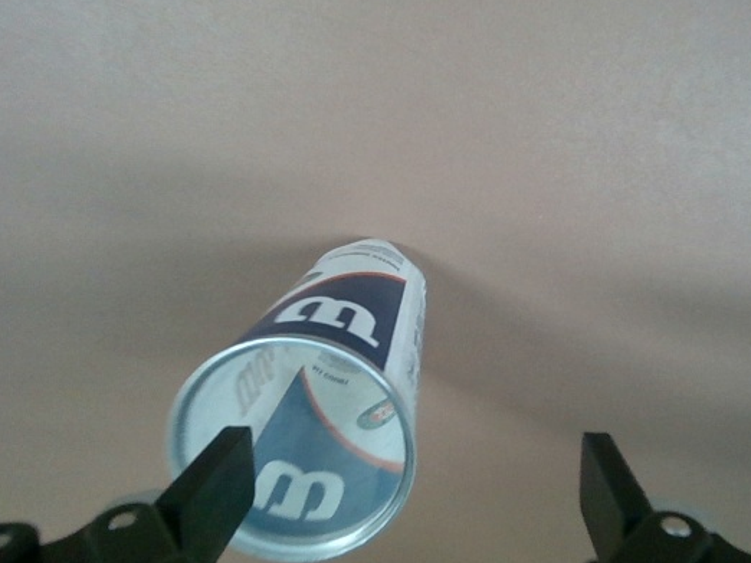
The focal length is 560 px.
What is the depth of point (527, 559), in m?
0.41
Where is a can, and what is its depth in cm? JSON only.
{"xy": [348, 487], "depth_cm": 19.2}
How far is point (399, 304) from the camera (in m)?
0.24
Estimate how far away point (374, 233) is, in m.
0.36
